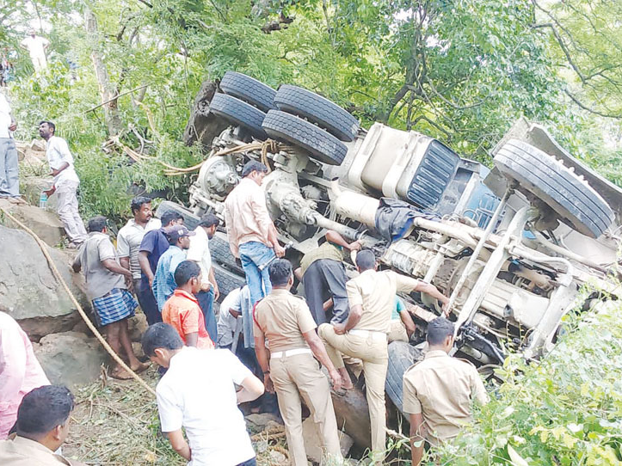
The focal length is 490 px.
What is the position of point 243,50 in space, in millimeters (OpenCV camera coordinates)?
(-972, -2617, 7092)

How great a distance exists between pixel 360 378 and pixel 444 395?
3.99 feet

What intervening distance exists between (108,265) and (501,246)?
316 centimetres

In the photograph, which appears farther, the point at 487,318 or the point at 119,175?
the point at 119,175

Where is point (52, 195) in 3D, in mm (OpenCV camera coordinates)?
(-3235, -469, 6242)

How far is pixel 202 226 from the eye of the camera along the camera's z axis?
14.0ft

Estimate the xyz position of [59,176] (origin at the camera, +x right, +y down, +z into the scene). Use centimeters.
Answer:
(-282, -63, 558)

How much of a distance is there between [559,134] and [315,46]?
4150mm

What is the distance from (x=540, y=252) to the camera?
391 cm

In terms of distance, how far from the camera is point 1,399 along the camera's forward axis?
231cm

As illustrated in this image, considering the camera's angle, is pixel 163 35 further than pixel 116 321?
Yes

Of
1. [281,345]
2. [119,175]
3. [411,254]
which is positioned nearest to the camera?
[281,345]

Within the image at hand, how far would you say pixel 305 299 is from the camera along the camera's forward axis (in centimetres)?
419

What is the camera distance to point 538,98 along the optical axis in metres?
6.88

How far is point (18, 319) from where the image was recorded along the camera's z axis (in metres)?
4.09

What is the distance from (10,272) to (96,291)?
71cm

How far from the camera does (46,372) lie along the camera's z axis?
398 centimetres

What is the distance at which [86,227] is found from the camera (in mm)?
6339

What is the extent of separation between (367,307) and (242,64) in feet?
16.4

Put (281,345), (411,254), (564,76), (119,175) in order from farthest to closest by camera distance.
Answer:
(564,76)
(119,175)
(411,254)
(281,345)

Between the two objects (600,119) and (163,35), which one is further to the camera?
(600,119)

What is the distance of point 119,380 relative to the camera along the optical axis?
4362 mm

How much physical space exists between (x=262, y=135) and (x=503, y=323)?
3.58 meters
